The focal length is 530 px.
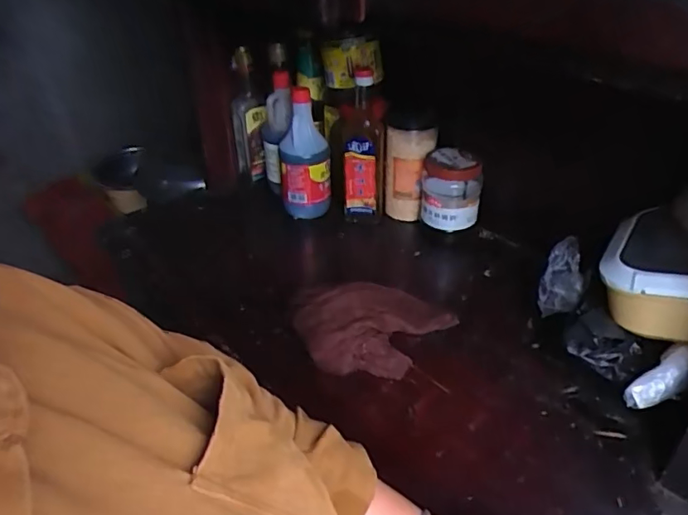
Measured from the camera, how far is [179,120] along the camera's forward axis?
1526 millimetres

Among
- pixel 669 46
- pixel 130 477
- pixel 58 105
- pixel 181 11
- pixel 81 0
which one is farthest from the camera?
pixel 58 105

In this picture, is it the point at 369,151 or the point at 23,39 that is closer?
the point at 369,151

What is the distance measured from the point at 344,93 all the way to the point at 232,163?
27.9cm

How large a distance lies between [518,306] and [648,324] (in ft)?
0.730

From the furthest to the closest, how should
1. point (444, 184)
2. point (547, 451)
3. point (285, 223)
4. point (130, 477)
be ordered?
point (285, 223)
point (444, 184)
point (547, 451)
point (130, 477)

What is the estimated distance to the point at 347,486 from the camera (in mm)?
417

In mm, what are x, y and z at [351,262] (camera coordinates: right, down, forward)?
(13, 9, 889)

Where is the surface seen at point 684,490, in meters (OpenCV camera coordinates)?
(0.316, 0.217, 0.495)

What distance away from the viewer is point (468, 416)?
0.586 m

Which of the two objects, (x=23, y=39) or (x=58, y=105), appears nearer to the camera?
(x=23, y=39)

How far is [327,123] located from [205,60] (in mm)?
268

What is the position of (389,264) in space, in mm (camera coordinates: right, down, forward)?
(74, 12, 878)

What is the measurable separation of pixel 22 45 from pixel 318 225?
3.520 feet

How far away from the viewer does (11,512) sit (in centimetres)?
16.0

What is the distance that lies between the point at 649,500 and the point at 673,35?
41.3 centimetres

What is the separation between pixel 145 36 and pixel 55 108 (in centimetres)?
49.6

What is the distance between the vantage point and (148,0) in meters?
1.184

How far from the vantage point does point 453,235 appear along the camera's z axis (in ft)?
2.912

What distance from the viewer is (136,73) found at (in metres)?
1.443

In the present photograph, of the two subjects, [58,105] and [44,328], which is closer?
[44,328]

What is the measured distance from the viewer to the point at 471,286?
0.806 m

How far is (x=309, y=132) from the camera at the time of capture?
91.8cm
